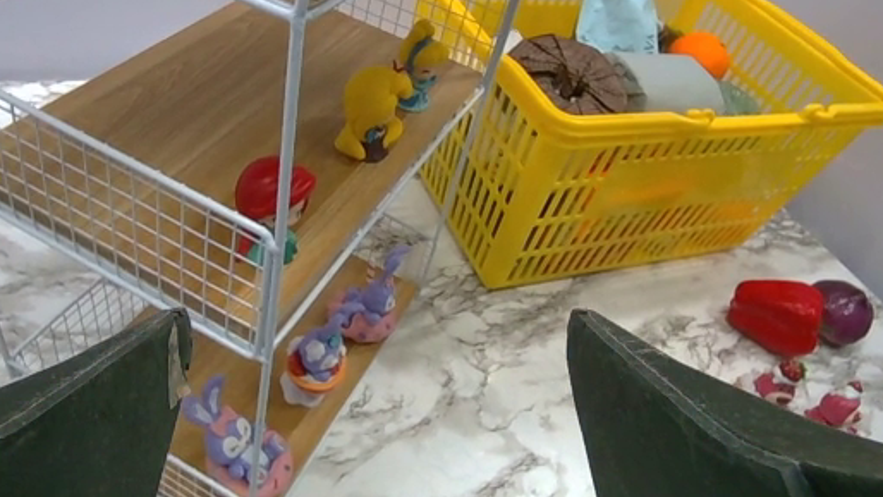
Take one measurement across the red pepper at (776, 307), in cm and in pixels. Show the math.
Real size: about 7.6 cm
Opposite edges: (767, 350), (782, 281)
Size in the image = sqrt((782 - 767)^2 + (350 - 281)^2) = 71 px
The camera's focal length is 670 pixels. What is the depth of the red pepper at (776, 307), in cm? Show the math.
Depth = focal length * real size / size in the image = 670 * 7.6 / 71 = 71.7 cm
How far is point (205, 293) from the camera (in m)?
0.310
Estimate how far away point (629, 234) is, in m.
0.703
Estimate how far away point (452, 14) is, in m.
0.611
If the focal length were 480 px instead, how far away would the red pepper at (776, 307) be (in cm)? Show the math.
Depth = focal length * real size / size in the image = 480 * 7.6 / 71 = 51.4 cm
